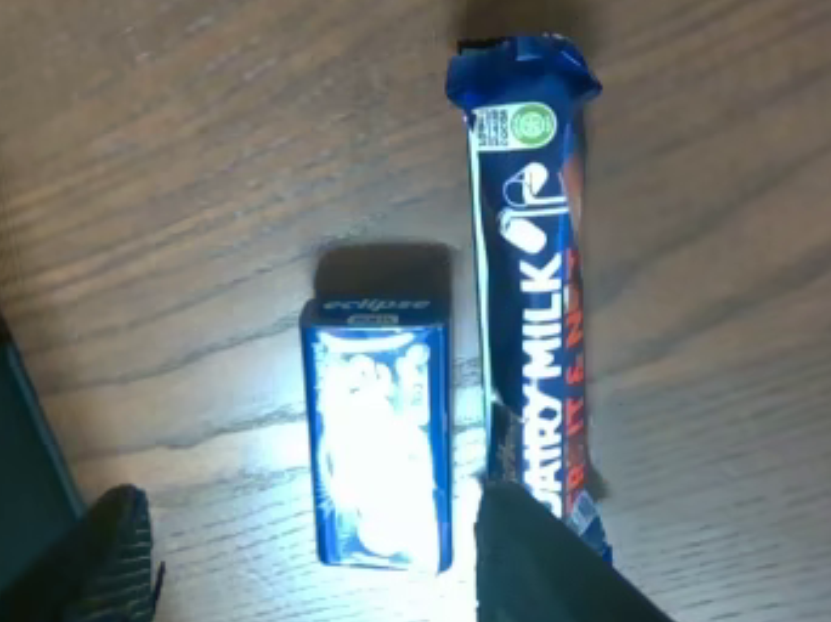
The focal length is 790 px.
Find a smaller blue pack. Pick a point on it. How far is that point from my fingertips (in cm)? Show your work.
Where the fingertips would meet: pixel (302, 545), depth ≈ 9.5 cm
Smaller blue pack: pixel (372, 341), depth ≈ 20.3 cm
Ahead = object depth - fingertip depth = 20.3 - 9.5 = 10.8 cm
Right of the fingertips ≈ 1.8 cm
Down from the fingertips ≈ -1.3 cm
Total distance = √(ahead² + right² + down²) = √(10.8² + 1.8² + (-1.3)²) = 11.0 cm
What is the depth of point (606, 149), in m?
0.20
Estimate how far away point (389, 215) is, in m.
0.22
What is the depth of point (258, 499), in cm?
25.1
